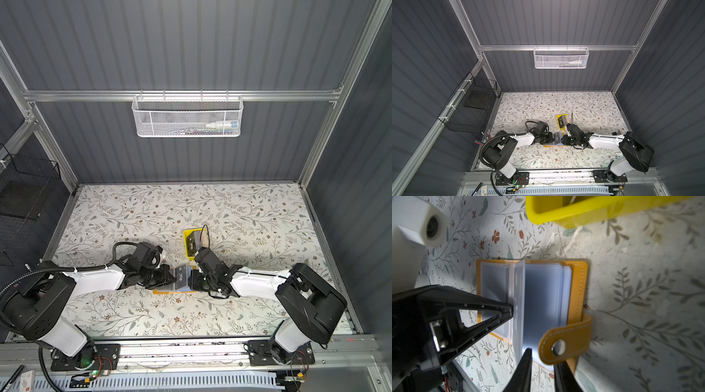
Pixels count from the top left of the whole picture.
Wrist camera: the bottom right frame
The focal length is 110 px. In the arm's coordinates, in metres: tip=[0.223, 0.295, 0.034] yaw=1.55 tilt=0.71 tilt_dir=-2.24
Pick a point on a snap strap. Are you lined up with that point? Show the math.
Snap strap: pixel (568, 340)
Where the gripper would land if lowered vertically: (554, 343)
Offset right in the image: about 0.027 m
Offset up in the image: about 0.025 m
Image right, in the arm's axes = (cos(yaw), sin(yaw)) = (cos(1.55), sin(1.55)) = (0.021, 1.000)
Image up, in the arm's axes = (-sin(yaw), cos(yaw)) = (-1.000, 0.021)
Move = offset right * image right + offset up * image up = 0.027 * (0.021, 1.000) + 0.025 * (-1.000, 0.021) = (-0.024, 0.028) m
Target = tip + move = (0.223, 0.295) + (-0.024, 0.028) = (0.199, 0.323) m
Length of the move = sqrt((-0.024)^2 + 0.028^2) = 0.037 m
Lined up (within 0.02 m)? 0.037 >= 0.02, so no
